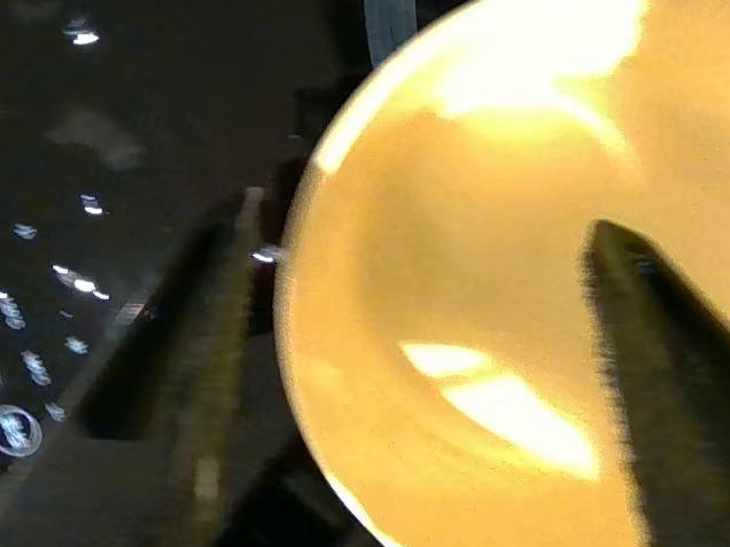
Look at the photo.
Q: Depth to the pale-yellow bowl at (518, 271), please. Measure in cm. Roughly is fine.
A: I'd say 17 cm.
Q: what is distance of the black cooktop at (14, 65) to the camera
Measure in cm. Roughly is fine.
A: It's 17 cm away.
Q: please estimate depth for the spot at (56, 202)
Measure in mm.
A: Its depth is about 178 mm.
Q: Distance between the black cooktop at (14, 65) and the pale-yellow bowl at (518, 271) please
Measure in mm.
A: approx 127 mm
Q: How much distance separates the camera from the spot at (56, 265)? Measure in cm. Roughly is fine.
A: Around 18 cm.
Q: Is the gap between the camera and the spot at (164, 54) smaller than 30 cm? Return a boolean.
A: True
